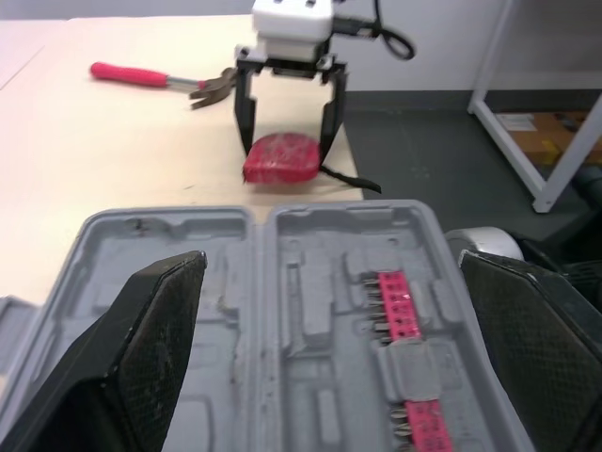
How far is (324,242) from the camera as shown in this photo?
0.261m

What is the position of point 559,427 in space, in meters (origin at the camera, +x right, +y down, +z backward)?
(0.045, 0.035, -0.065)

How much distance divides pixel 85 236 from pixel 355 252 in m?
0.186

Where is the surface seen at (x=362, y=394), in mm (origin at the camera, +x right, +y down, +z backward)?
(31, 86, -192)

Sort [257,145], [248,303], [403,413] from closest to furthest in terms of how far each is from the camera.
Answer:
[403,413], [248,303], [257,145]

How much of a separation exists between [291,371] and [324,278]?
0.199 ft

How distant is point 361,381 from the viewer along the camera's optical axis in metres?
0.196

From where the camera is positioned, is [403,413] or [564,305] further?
[403,413]

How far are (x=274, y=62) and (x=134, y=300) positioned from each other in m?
0.243

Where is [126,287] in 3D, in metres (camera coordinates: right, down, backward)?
(-0.034, 0.011, -0.071)

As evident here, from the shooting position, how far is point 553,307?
6.6 centimetres

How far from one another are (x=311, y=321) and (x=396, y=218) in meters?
0.105

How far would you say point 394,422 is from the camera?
183mm

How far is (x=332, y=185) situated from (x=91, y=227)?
0.618ft

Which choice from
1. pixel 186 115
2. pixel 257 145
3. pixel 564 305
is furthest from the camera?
pixel 186 115

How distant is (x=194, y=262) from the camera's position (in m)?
0.088

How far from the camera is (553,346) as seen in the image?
65mm

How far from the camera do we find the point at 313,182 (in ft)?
1.054

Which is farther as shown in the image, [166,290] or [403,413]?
[403,413]

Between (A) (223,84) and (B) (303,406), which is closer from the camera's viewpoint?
(B) (303,406)

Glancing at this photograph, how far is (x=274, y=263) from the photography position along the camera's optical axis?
0.237m

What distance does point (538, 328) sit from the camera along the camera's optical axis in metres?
0.069

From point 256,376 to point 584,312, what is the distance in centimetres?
15.9
